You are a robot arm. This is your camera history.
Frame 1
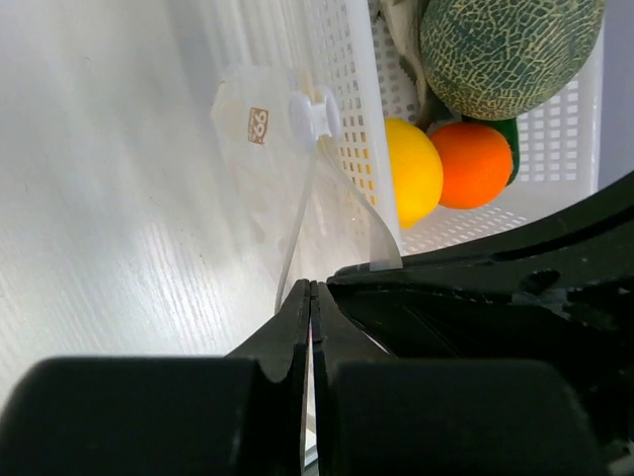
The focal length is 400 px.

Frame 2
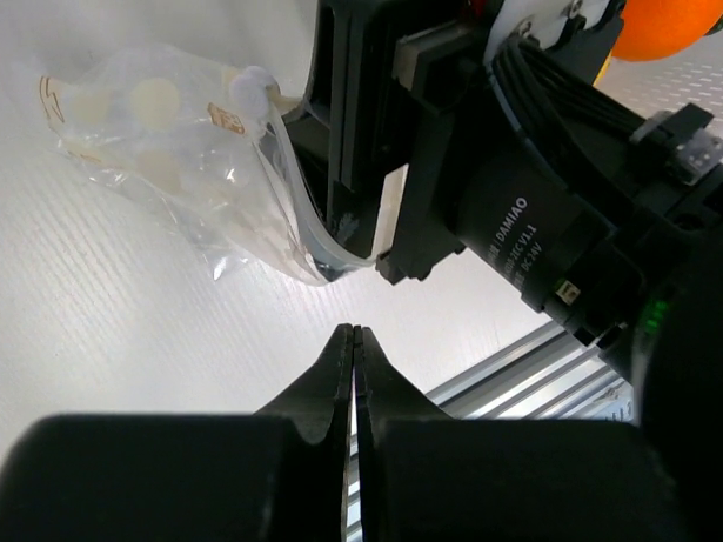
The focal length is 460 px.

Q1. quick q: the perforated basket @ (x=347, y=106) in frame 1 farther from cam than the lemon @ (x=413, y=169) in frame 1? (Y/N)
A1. N

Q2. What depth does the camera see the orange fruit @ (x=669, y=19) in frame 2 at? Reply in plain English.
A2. From the lens, the orange fruit @ (x=669, y=19) in frame 2 is about 0.262 m away.

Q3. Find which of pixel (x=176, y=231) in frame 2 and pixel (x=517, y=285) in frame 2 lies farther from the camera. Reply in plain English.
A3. Between pixel (x=176, y=231) in frame 2 and pixel (x=517, y=285) in frame 2, the more distant from the lens is pixel (x=176, y=231) in frame 2.

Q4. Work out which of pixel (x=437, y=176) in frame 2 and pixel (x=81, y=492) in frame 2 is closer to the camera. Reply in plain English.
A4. Of pixel (x=437, y=176) in frame 2 and pixel (x=81, y=492) in frame 2, the one in front from the camera's view is pixel (x=81, y=492) in frame 2.

